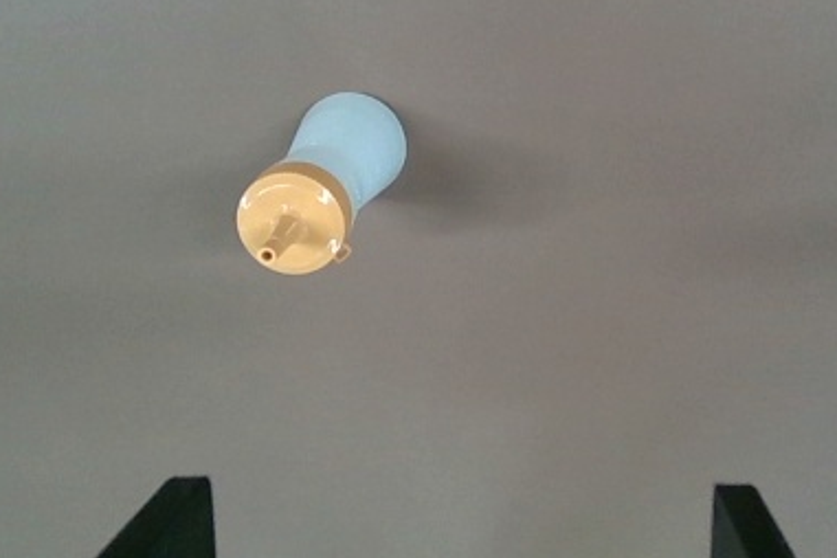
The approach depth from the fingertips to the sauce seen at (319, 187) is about 0.250 m.
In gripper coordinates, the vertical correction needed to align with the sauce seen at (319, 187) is 0.033 m up.
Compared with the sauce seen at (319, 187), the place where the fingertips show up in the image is lower.
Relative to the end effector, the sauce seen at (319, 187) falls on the left.
